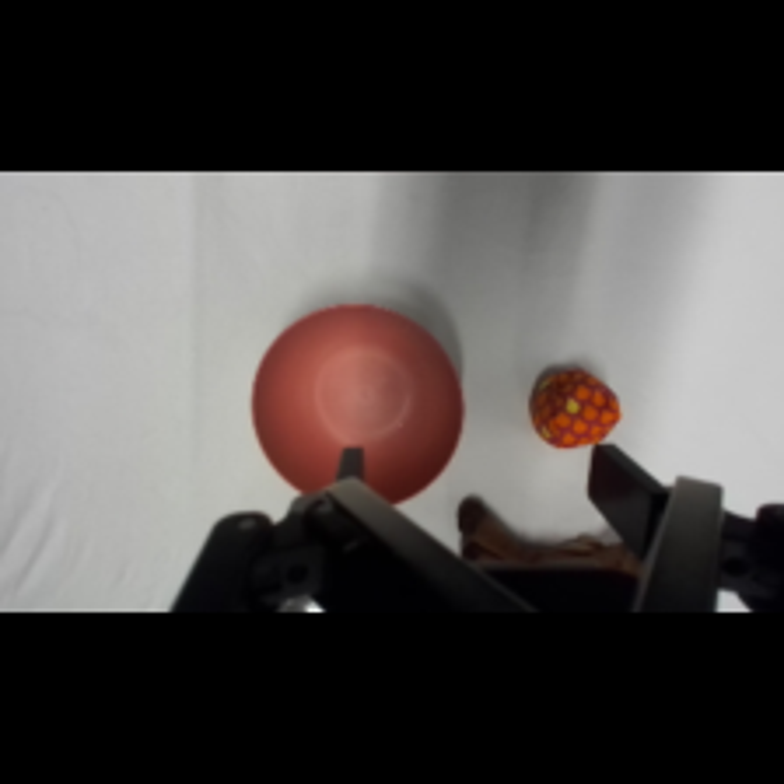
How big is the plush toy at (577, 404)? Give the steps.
True size ≈ 6.0 cm
Edge pixels: (577, 372), (577, 446)
Size in pixels = 446 - 372 = 74 px
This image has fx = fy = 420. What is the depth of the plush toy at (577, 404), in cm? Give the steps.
Depth = focal length × true size / size in pixels = 420 × 6.0 / 74 = 34.1 cm
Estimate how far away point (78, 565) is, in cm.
46.1
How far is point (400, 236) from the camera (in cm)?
36.7
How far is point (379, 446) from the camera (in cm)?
40.5
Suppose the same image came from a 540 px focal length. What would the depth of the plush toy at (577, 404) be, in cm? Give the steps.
Depth = focal length × true size / size in pixels = 540 × 6.0 / 74 = 43.8 cm
